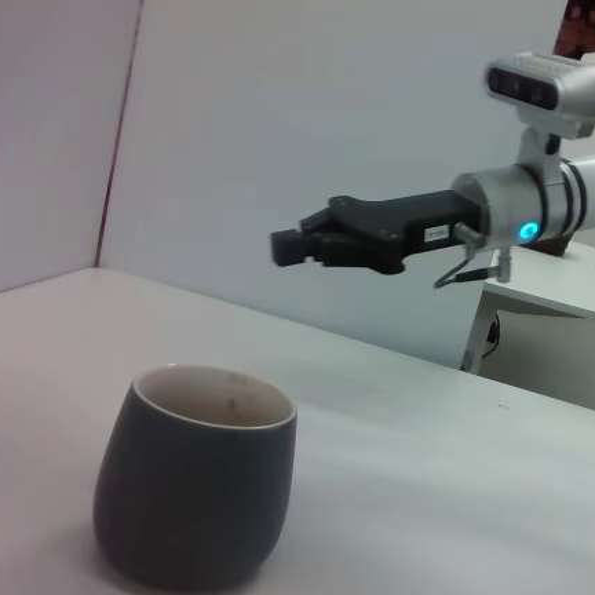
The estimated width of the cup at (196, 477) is 8.9 cm.
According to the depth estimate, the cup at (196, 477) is 38.0 cm from the camera.
